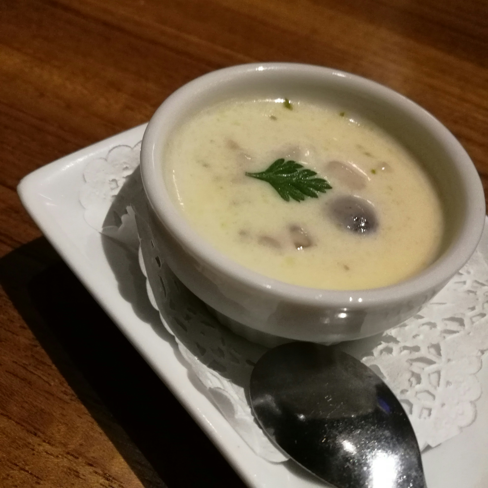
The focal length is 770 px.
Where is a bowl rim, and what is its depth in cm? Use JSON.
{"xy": [274, 284], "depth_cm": 19.7}
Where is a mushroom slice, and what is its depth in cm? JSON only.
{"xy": [353, 214], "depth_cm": 23.6}
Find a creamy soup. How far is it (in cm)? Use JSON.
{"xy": [310, 228], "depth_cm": 23.1}
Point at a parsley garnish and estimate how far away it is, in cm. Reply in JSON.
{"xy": [292, 180], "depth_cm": 24.0}
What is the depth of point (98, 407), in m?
0.225
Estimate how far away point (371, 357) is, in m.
0.231
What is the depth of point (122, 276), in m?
0.229
